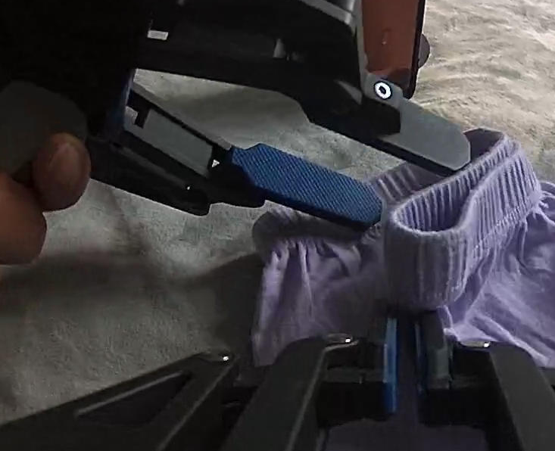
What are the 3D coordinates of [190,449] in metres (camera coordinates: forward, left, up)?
(0.077, 0.014, -0.032)

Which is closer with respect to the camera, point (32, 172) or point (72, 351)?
point (32, 172)

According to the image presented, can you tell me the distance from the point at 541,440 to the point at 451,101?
257mm

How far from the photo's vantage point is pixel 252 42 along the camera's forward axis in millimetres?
131

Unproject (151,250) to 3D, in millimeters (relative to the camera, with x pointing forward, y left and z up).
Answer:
(232, 53, -11)

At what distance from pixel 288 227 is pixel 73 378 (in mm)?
99

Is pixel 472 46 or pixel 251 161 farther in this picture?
pixel 472 46

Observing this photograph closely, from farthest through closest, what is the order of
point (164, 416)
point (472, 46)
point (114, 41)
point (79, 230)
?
point (472, 46), point (79, 230), point (114, 41), point (164, 416)

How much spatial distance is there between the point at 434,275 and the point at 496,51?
25.0cm

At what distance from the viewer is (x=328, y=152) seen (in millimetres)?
270

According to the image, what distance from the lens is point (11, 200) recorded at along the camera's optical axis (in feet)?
0.459

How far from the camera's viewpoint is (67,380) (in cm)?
18.8

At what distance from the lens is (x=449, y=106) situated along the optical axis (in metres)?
0.289

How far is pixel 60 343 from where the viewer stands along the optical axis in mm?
200

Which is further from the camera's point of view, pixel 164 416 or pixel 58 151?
pixel 58 151

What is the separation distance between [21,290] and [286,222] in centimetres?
11.8

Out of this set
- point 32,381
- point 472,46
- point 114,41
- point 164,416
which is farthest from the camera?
point 472,46

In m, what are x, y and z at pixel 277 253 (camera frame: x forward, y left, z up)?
(0.208, 0.000, -0.010)

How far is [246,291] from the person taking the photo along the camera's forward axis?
0.211 m

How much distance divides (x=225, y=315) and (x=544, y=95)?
21.6 cm

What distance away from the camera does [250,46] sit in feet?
0.430

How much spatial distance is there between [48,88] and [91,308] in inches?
3.79

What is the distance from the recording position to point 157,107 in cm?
19.4
